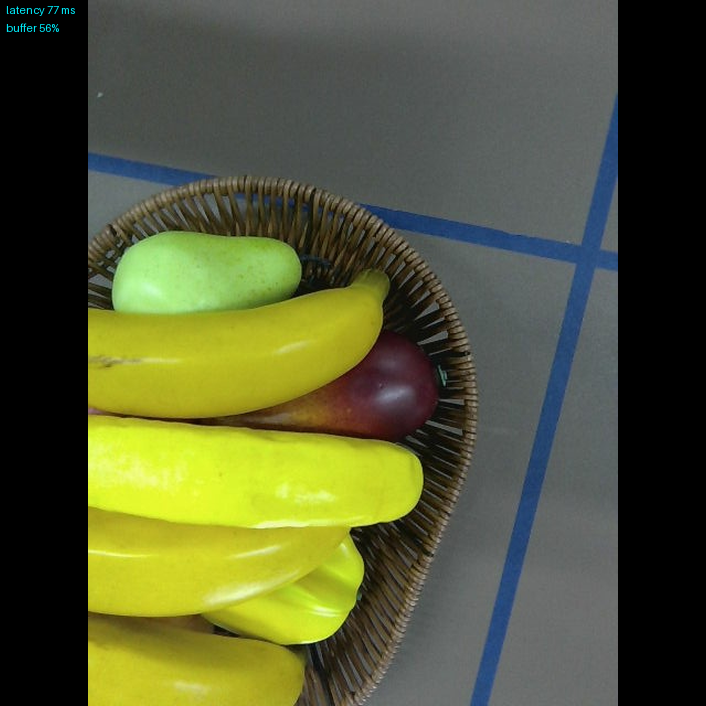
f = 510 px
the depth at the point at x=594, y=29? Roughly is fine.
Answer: 27 cm
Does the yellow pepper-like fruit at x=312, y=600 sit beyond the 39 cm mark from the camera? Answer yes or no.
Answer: no
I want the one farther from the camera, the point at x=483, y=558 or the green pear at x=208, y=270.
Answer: the point at x=483, y=558
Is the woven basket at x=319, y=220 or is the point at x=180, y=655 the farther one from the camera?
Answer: the woven basket at x=319, y=220
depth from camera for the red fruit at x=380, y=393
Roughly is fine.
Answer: 24 cm
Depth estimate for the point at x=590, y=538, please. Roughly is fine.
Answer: 29 cm
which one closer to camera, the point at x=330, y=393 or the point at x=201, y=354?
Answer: the point at x=201, y=354
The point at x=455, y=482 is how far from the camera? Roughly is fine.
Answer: 25 cm
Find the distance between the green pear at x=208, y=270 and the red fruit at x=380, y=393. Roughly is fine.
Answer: 10 cm
